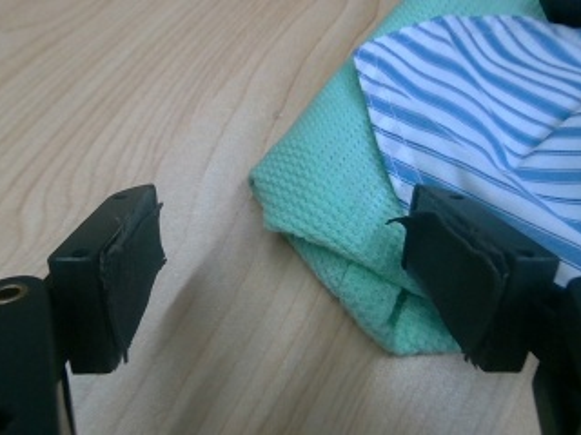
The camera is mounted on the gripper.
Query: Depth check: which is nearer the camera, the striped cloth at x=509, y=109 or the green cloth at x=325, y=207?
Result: green cloth
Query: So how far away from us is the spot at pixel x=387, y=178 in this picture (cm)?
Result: 11.3
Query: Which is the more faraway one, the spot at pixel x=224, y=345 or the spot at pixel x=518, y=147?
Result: spot at pixel x=518, y=147
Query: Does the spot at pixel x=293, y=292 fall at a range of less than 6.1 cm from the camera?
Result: No.
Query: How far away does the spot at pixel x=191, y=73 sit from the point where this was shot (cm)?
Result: 15.4
